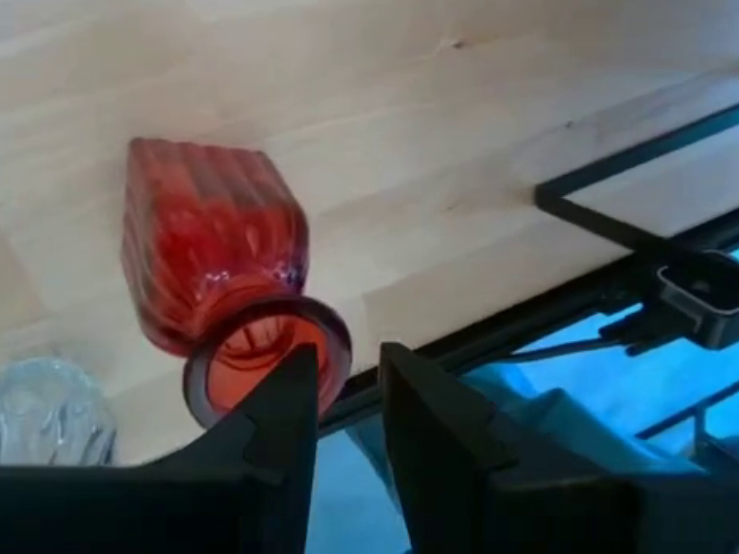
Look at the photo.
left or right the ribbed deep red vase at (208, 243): Left.
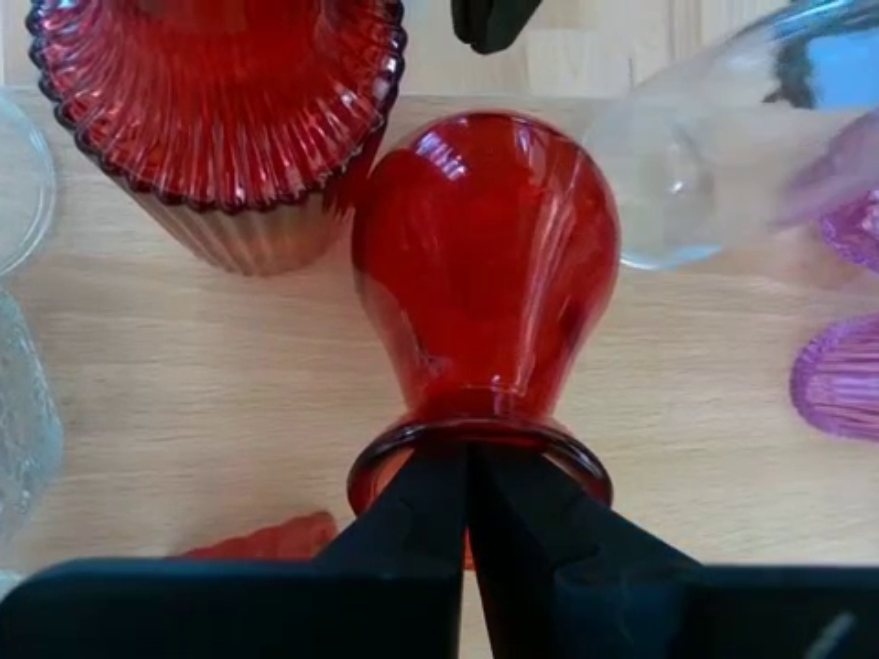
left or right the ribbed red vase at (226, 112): Left.
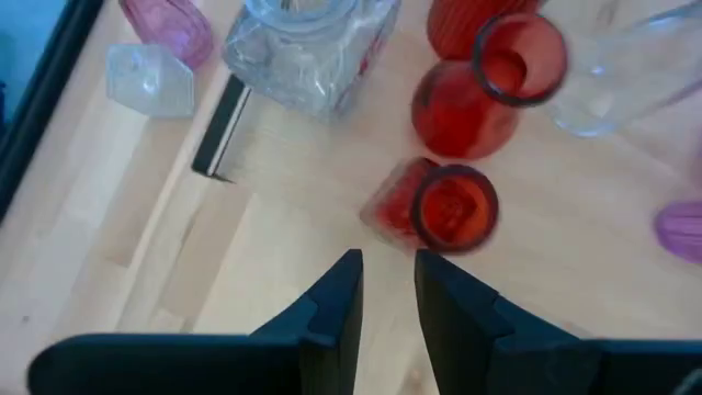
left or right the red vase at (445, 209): Right.
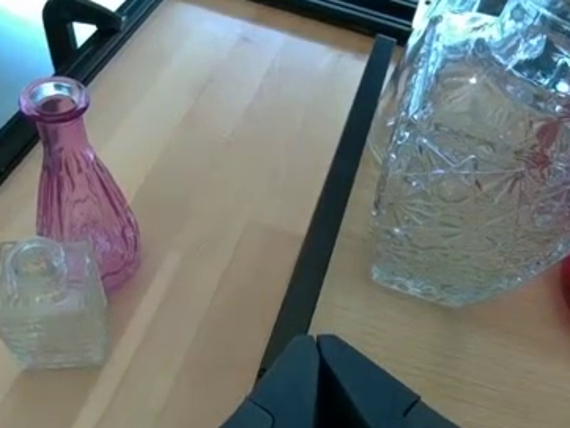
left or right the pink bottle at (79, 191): Left.
